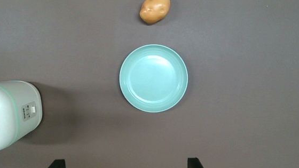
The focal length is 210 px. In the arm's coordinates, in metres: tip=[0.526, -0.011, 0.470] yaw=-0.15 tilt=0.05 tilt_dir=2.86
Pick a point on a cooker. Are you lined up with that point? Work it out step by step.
Cooker: at (1, 116)
Spot straight below the gripper: (147, 84)
Gap right in the picture ≈ -0.326 m
Gap up in the picture ≈ -0.048 m
Picture right, in the arm's axes = (cos(yaw), sin(yaw)) = (cos(-0.15), sin(-0.15)) = (0.989, -0.149)
Picture up, in the arm's axes = (-sin(yaw), cos(yaw)) = (0.149, 0.989)
Move = gap right * picture right + gap up * picture up = -0.326 * (0.989, -0.149) + (-0.048) * (0.149, 0.989) = (-0.330, 0.001) m
Goal = tip + move = (0.526, -0.011) + (-0.330, 0.001) = (0.196, -0.010) m
Length of the move = sqrt((-0.330)^2 + 0.001^2) = 0.330 m
Lined up (within 0.02 m)? 0.330 >= 0.02, so no
